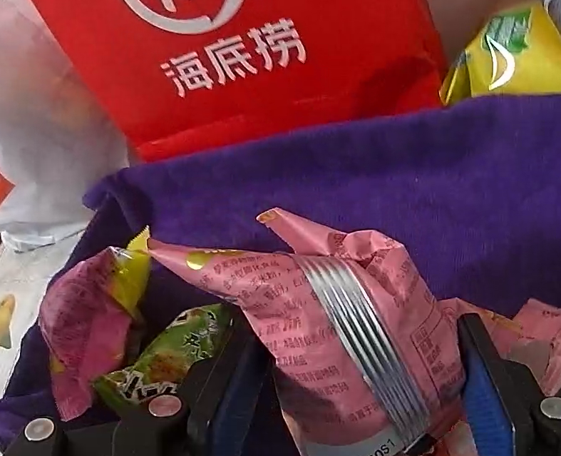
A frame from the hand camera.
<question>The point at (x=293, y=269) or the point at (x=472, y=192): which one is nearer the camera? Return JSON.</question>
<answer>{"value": "point at (x=293, y=269)"}</answer>
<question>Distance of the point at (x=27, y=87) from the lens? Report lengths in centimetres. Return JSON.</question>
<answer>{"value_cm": 28.6}</answer>
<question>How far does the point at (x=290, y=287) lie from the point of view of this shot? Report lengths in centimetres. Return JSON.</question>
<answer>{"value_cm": 9.1}</answer>
